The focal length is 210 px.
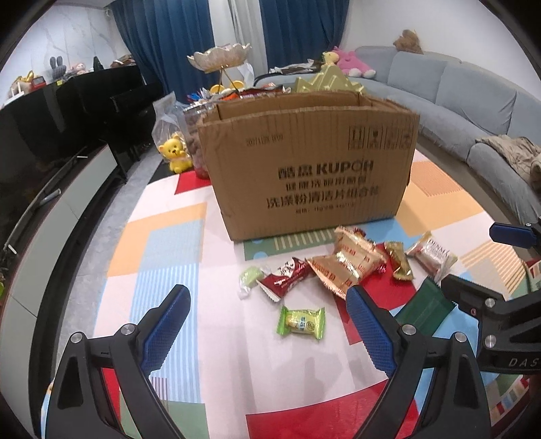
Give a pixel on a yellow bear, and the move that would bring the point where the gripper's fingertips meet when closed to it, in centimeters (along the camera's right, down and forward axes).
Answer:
(176, 154), offset (-20.3, -20.2, 27.8)

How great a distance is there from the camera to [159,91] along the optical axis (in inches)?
72.18

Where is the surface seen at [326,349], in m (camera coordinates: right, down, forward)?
(0.053, 0.109, 0.162)

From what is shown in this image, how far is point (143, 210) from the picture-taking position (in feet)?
1.167

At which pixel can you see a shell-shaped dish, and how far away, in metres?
[220,57], 0.407 metres

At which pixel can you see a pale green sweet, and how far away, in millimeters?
[250, 276], 217 millimeters

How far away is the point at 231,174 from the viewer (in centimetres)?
19.1

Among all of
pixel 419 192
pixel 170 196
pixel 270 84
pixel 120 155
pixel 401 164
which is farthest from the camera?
pixel 120 155

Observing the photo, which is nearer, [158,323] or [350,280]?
[158,323]

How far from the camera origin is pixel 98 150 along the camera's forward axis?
1.086 m

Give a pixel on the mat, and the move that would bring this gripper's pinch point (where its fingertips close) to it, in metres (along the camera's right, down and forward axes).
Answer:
(162,250), offset (-0.154, -0.005, 0.144)

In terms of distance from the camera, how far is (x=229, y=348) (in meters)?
0.173

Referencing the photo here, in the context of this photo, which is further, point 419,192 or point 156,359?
point 419,192

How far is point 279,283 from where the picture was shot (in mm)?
198

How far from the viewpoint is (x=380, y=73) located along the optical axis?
1.484 meters

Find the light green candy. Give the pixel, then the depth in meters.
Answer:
[300, 325], 0.170 meters

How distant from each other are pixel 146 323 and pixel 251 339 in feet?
0.428

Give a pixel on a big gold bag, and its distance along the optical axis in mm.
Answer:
(348,263), 175 mm

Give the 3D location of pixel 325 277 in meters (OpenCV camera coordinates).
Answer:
(0.053, 0.044, 0.184)

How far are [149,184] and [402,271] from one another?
516 mm

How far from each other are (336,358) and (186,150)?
18.22 inches

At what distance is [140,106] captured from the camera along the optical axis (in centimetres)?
142.6

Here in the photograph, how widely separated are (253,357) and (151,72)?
2959mm
